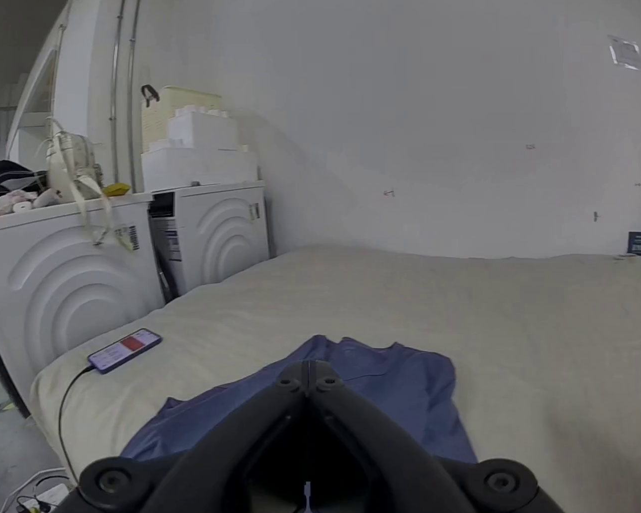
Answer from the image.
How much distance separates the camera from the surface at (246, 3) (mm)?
It's 1243 millimetres away.

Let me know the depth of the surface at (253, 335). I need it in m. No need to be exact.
I'd say 0.58 metres.

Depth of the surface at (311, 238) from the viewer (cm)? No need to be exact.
Estimated at 147 centimetres.

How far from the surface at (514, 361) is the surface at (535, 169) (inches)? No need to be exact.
Looks like 37 inches.

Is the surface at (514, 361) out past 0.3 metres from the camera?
Yes

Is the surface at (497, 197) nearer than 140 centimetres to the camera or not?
Yes

